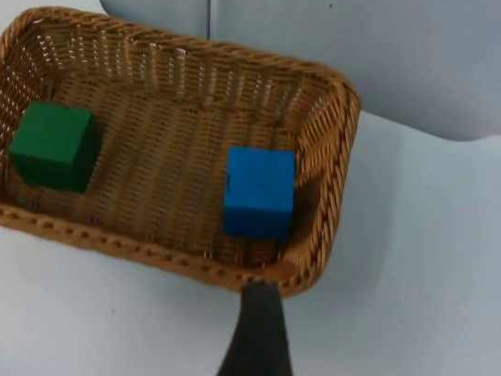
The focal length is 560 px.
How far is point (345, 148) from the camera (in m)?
0.413
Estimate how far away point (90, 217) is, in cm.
44.5
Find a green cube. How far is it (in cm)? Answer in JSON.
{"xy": [54, 149], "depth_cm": 41.6}
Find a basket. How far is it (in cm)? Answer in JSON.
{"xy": [172, 99], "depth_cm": 49.8}
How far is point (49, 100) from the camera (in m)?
0.496
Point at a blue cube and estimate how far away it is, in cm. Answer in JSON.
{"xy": [261, 175], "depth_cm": 40.4}
